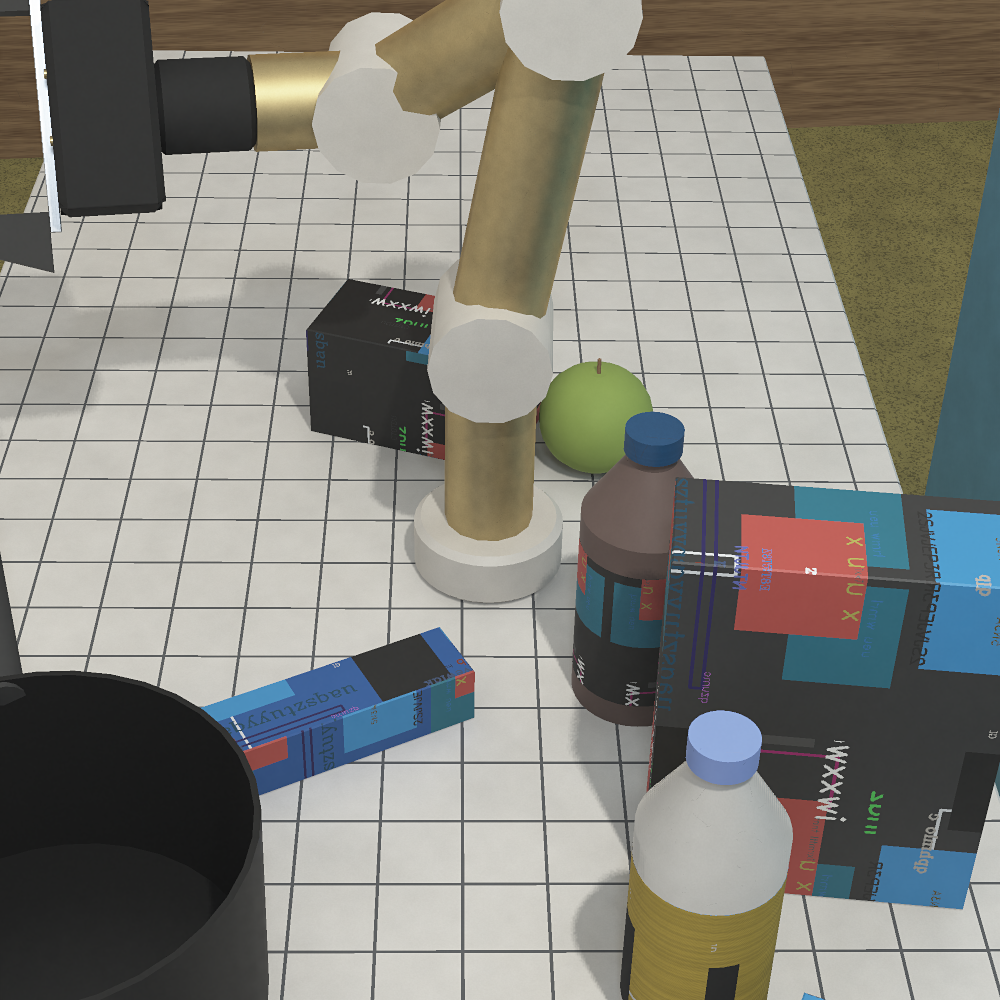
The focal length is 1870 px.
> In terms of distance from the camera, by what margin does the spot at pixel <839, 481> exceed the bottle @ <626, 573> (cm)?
Approximately 24.6 centimetres.
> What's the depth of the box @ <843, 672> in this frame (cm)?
I'd estimate 83.4 centimetres.
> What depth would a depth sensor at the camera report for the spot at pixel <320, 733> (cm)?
Depth: 96.6 centimetres.
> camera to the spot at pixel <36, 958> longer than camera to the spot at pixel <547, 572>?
Nope.
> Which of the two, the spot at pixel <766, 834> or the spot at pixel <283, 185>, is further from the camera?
The more distant is the spot at pixel <283, 185>.
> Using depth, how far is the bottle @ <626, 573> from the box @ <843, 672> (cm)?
Just about 15.5 centimetres.
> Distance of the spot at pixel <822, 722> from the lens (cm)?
I'd say 85.3 centimetres.
